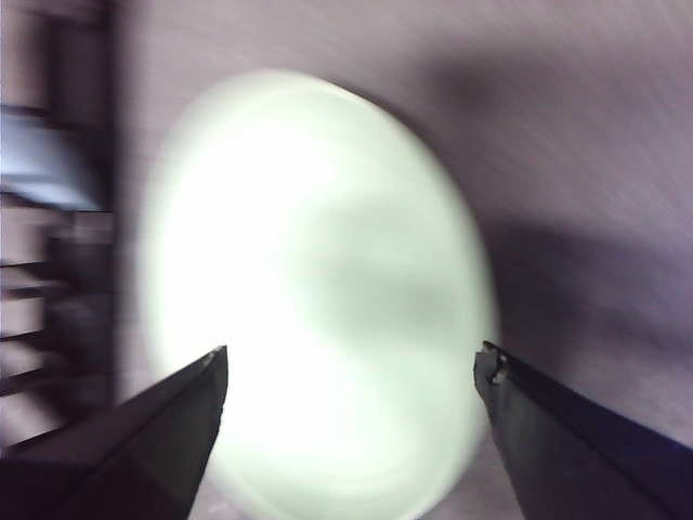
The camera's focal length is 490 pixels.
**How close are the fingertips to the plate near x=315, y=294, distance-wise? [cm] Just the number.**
10.4

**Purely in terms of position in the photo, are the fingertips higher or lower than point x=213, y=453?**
higher

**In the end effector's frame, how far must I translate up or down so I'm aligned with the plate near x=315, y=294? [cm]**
down: 2.6

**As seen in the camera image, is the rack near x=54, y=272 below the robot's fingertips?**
no

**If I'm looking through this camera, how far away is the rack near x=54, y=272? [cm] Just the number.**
37.5

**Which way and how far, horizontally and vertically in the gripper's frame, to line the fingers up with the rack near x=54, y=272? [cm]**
left: 22.7, down: 6.8

